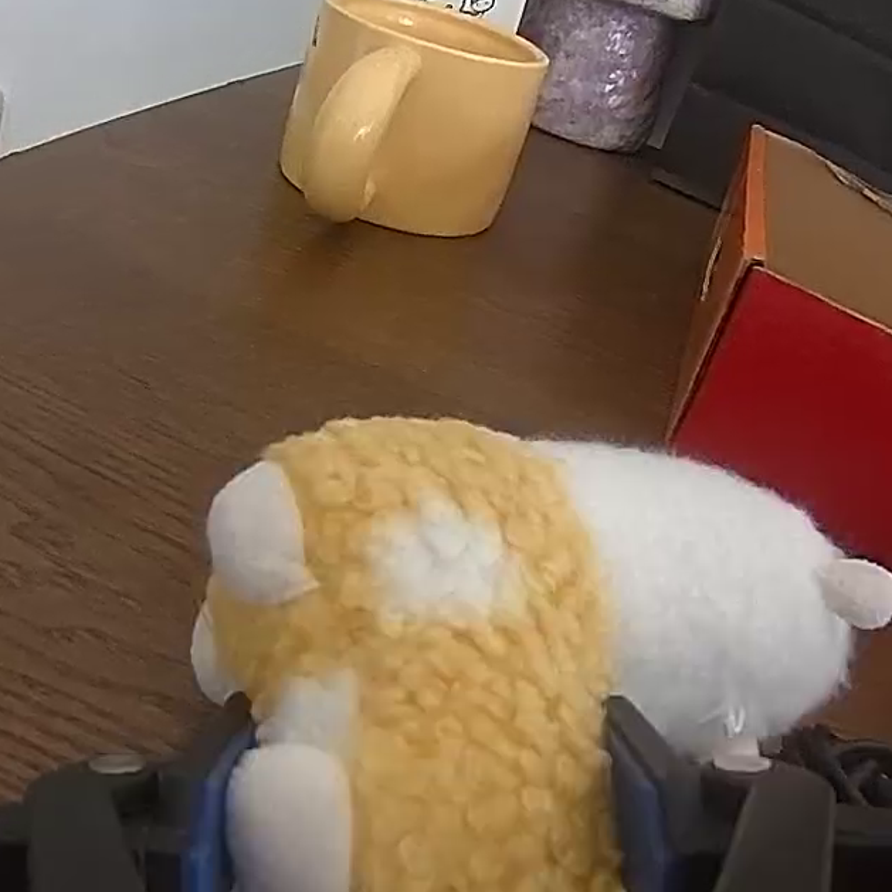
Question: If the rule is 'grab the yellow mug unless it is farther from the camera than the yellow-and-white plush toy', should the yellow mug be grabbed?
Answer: no

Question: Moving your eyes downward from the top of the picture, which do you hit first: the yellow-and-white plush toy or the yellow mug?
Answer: the yellow mug

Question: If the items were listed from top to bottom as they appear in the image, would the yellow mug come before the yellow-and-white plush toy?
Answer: yes

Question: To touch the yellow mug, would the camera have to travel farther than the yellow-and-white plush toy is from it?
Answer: yes

